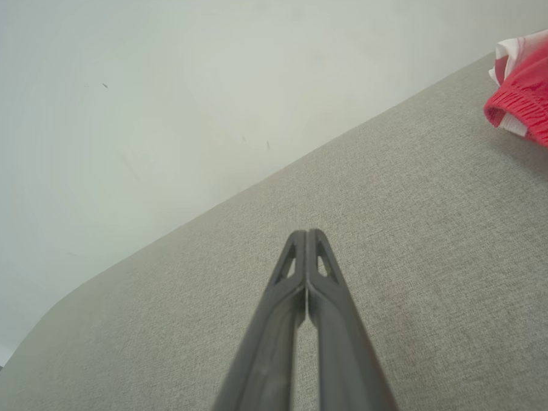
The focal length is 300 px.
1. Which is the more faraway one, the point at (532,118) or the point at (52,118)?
point at (52,118)
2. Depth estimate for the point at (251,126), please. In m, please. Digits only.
0.627
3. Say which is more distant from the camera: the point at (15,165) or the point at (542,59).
point at (15,165)
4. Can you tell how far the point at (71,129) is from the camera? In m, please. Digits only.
0.665
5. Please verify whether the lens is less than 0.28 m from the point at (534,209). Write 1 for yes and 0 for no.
1
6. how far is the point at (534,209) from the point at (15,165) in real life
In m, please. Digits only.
0.896
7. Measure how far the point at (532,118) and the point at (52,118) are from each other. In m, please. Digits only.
0.778
